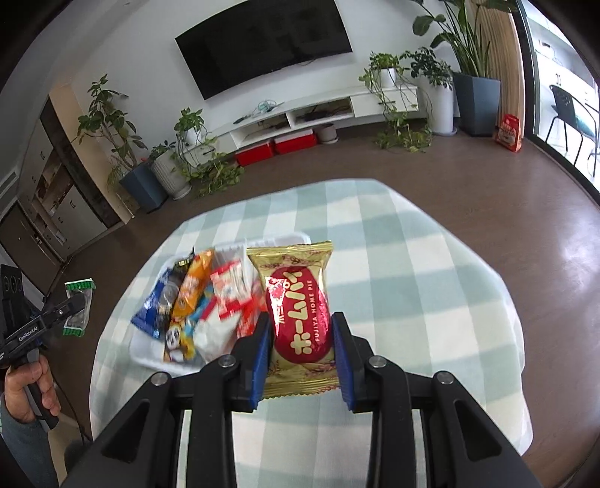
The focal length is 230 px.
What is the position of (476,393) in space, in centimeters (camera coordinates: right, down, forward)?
(16.1, 12.3, 13.8)

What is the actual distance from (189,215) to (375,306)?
1791mm

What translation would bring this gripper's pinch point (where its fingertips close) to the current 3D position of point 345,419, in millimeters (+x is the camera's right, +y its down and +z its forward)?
(38, 106, 38)

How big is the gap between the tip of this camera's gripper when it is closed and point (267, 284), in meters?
0.032

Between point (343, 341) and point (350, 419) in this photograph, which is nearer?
point (343, 341)

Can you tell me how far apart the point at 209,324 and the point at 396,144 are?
6.009 ft

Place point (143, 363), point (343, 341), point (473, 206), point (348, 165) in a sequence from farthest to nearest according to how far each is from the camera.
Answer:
point (348, 165) > point (473, 206) > point (143, 363) > point (343, 341)

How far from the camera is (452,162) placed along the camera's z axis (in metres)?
1.209

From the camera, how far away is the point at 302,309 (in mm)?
112

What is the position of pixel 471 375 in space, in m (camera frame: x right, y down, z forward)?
(0.159, 0.107, 0.151)

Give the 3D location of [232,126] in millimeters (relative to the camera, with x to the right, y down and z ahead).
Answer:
(-583, -1137, 1652)

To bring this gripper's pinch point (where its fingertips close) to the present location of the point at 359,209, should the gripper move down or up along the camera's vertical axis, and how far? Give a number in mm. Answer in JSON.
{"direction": "up", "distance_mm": 115}

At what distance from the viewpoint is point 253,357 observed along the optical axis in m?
0.080

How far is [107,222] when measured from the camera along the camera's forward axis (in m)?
2.278

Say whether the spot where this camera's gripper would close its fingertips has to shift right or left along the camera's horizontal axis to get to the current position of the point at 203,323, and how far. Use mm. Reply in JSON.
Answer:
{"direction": "left", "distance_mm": 109}

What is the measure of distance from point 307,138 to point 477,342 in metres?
1.973

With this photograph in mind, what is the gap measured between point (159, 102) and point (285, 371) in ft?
8.252

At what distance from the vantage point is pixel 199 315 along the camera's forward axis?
251 millimetres

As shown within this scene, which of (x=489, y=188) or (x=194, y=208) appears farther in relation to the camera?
(x=194, y=208)

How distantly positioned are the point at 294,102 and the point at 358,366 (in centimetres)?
203.1

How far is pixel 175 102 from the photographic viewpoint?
1.543 m

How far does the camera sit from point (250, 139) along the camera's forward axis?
70.45 inches

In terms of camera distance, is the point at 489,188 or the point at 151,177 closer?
the point at 489,188

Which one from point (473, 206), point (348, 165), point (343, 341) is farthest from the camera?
point (348, 165)

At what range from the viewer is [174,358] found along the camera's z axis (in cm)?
23.7

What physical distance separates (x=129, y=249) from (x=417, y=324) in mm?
2358

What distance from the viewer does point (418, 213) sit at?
0.297 m
